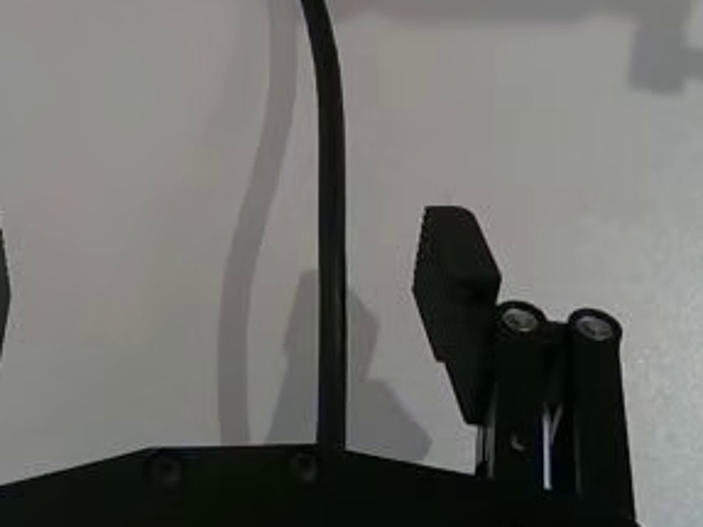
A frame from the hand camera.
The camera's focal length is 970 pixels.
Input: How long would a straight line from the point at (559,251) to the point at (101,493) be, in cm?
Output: 13.8
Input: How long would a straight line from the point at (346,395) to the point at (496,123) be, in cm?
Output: 7.2
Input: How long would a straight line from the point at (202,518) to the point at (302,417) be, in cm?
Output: 9.2
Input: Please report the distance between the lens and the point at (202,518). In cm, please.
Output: 10.5
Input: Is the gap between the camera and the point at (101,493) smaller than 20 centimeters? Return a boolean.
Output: True
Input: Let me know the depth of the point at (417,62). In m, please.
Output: 0.227
